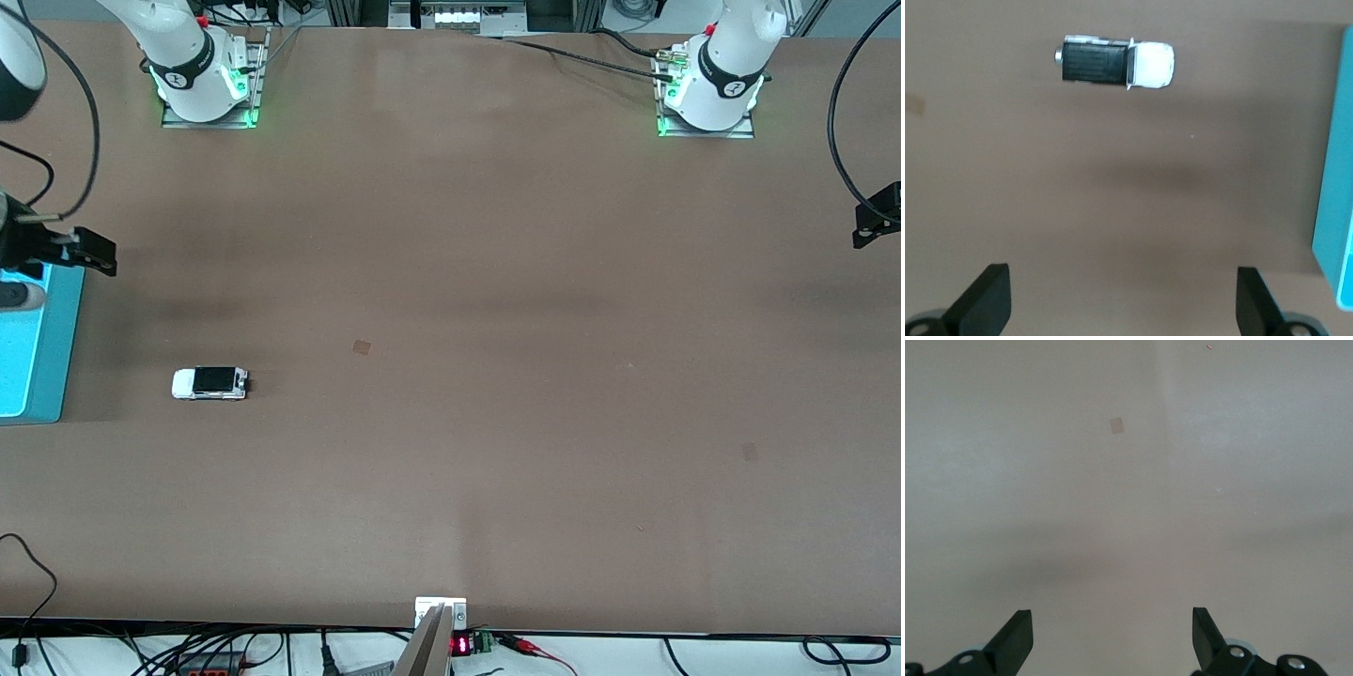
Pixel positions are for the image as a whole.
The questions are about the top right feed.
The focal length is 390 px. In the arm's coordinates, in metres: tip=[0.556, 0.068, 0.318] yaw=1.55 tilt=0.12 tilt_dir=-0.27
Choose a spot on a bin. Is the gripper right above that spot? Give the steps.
Bin: pixel (1350, 224)
Going straight down, the gripper lands at: (1148, 123)
Offset right in the picture ~ 0.214 m
Offset up in the picture ~ -0.091 m
Picture right, in the arm's axes = (cos(yaw), sin(yaw)) = (cos(1.55), sin(1.55)) = (0.021, 1.000)
Picture up, in the arm's axes = (-sin(yaw), cos(yaw)) = (-1.000, 0.021)
Move = offset right * picture right + offset up * picture up = 0.214 * (0.021, 1.000) + (-0.091) * (-1.000, 0.021) = (0.095, 0.212) m
Target = tip + move = (0.556, 0.068) + (0.095, 0.212) = (0.651, 0.280) m
Length of the move = sqrt(0.095**2 + 0.212**2) = 0.232 m
Lined up (within 0.02 m)? 0.232 >= 0.02, so no
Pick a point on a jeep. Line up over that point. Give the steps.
Jeep: pixel (1117, 64)
Going straight down, the gripper lands at: (1148, 123)
Offset right in the picture ~ -0.031 m
Offset up in the picture ~ 0.074 m
Picture right, in the arm's axes = (cos(yaw), sin(yaw)) = (cos(1.55), sin(1.55)) = (0.021, 1.000)
Picture up, in the arm's axes = (-sin(yaw), cos(yaw)) = (-1.000, 0.021)
Move = offset right * picture right + offset up * picture up = -0.031 * (0.021, 1.000) + 0.074 * (-1.000, 0.021) = (-0.075, -0.029) m
Target = tip + move = (0.556, 0.068) + (-0.075, -0.029) = (0.481, 0.039) m
Length of the move = sqrt((-0.075)**2 + (-0.029)**2) = 0.080 m
Lined up before the move (within 0.02 m)? 0.080 >= 0.02, so no
